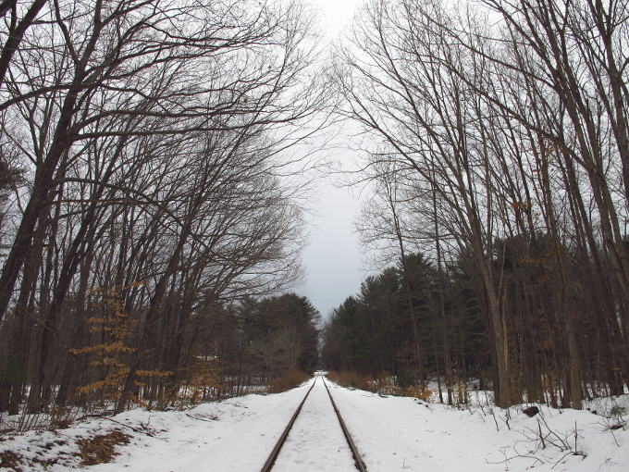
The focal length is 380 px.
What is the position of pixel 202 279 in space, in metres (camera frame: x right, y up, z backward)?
(-4.49, -1.72, -15.06)

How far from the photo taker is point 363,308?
49594 millimetres

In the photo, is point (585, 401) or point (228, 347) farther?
point (228, 347)

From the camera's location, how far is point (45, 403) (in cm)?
789

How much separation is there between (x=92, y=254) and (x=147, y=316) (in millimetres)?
2239

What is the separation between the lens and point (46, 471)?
4.59m

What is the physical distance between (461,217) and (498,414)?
170 inches

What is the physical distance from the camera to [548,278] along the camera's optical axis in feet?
25.5

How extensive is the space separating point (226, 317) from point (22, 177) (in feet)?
27.3

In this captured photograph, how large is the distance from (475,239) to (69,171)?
1091cm

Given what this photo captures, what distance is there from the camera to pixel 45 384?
8344 millimetres

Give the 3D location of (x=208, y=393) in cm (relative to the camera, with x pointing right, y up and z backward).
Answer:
(-567, -844, -2016)

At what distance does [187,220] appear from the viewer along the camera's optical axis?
9.09 m

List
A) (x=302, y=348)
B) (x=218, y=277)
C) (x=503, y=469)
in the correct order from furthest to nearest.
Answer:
1. (x=302, y=348)
2. (x=218, y=277)
3. (x=503, y=469)

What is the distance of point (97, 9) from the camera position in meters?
5.08

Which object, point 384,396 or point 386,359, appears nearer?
point 384,396

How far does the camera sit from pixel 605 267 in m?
14.7

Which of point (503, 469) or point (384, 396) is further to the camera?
point (384, 396)

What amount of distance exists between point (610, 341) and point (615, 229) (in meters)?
9.10

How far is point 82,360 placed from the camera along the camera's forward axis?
8.80 m

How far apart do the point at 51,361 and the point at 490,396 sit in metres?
16.6

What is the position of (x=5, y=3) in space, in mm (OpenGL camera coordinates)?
(-3468, 2607, -4223)

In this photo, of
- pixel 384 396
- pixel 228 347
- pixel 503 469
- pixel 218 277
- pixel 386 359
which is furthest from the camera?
pixel 386 359
